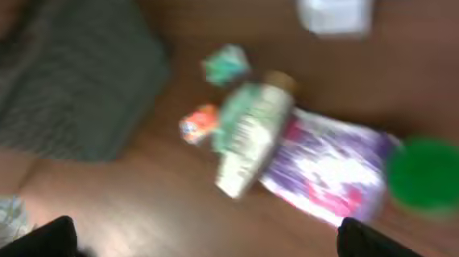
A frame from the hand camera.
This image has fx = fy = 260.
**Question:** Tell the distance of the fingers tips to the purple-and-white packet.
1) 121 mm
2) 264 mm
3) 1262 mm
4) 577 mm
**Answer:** 2

